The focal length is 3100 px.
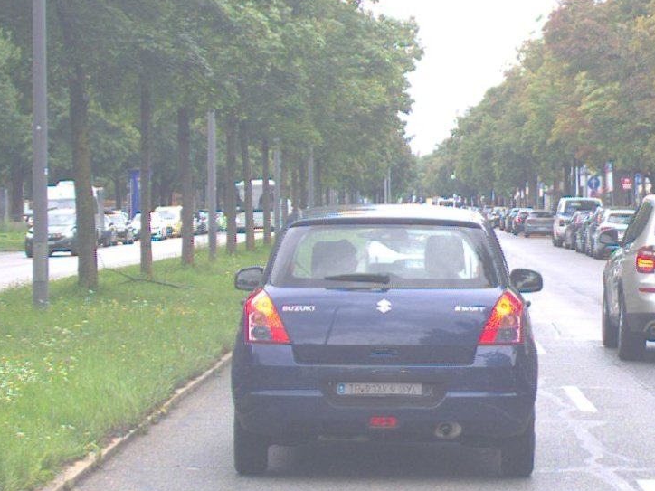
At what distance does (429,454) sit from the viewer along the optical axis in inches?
663

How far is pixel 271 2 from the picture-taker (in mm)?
42836

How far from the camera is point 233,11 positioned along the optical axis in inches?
1687

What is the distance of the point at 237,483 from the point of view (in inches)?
650

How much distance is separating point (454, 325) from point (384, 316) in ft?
1.23

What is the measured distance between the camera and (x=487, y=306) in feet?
53.0

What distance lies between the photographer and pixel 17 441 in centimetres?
1552

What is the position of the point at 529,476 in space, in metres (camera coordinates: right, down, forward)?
(1.07, 1.21, 16.35)

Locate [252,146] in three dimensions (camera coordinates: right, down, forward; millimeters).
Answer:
(-1668, -2208, 69822)

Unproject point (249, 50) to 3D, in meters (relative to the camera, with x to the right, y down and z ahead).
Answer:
(-1.18, -2.93, 46.89)

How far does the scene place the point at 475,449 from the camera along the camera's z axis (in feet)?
52.9

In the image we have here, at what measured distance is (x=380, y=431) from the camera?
16022mm

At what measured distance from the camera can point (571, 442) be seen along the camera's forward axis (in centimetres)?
1976

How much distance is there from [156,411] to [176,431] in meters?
0.18
